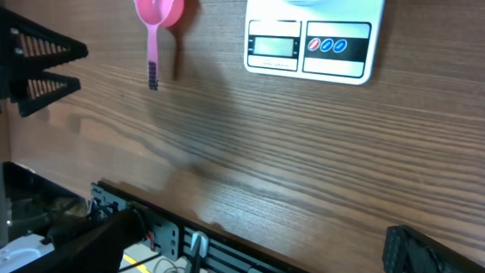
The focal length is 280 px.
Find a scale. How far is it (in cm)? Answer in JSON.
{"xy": [311, 41], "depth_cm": 30.6}
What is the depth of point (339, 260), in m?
0.346
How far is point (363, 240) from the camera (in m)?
0.328
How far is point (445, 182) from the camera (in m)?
0.280
